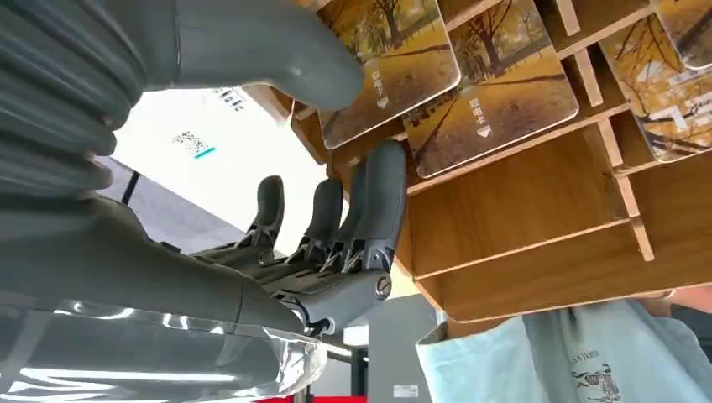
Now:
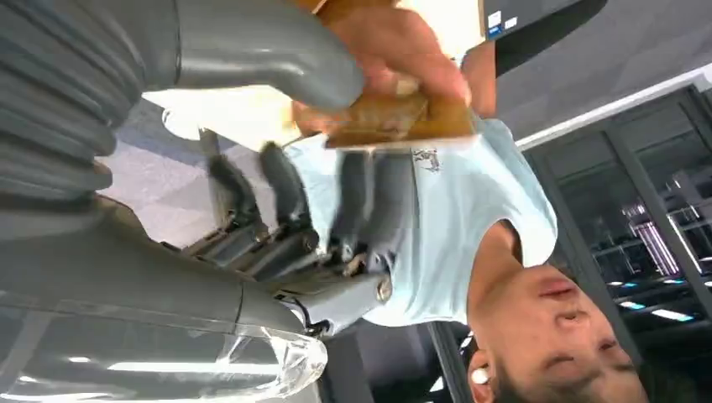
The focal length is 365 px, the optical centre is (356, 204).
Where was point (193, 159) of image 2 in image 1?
hidden
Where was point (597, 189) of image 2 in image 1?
out of view
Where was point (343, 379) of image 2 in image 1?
out of view
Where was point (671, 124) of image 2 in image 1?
out of view
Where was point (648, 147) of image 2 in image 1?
out of view
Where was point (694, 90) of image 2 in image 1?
out of view
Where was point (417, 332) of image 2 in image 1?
out of view
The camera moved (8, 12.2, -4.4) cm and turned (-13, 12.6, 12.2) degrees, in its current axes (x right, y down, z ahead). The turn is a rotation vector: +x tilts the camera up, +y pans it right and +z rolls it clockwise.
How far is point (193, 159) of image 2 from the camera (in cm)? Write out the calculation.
Same point in image 1: hidden, so can't triangulate
Depth ≈ 192.2 cm
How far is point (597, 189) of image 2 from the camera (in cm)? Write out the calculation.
Same point in image 1: out of view, so can't triangulate
Depth ≈ 339.8 cm
